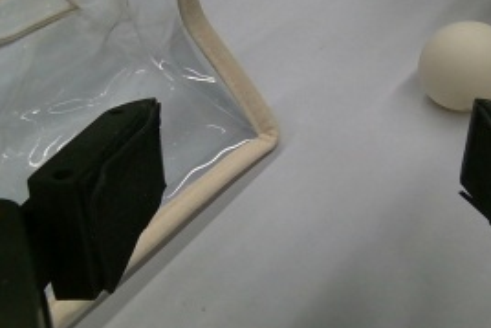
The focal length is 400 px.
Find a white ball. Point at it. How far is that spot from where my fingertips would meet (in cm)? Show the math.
Where the fingertips would meet: at (321, 128), depth ≈ 11.2 cm
White ball: at (468, 54), depth ≈ 16.6 cm
Ahead = object depth − fingertip depth = 16.6 − 11.2 = 5.4 cm
Right of the fingertips ≈ 6.6 cm
Down from the fingertips ≈ -3.0 cm
Distance = √(ahead² + right² + down²) = √(5.4² + 6.6² + (-3.0)²) = 9.0 cm
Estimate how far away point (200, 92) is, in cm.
22.3
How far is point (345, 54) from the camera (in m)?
0.232
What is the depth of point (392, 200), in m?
0.159
